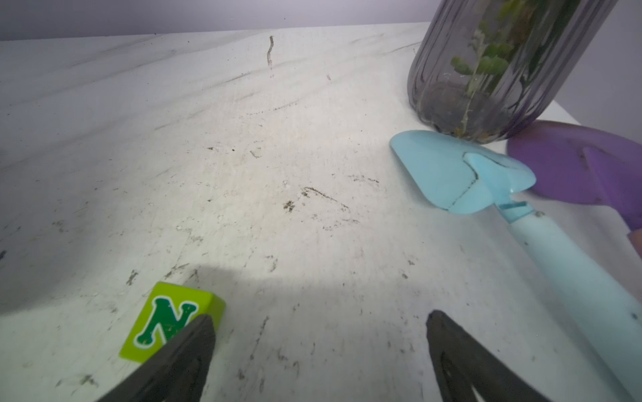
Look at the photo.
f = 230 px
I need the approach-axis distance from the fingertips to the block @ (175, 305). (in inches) The block @ (175, 305): 0.3 in.
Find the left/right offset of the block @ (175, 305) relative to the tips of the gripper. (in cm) 6.4 cm left, roughly.
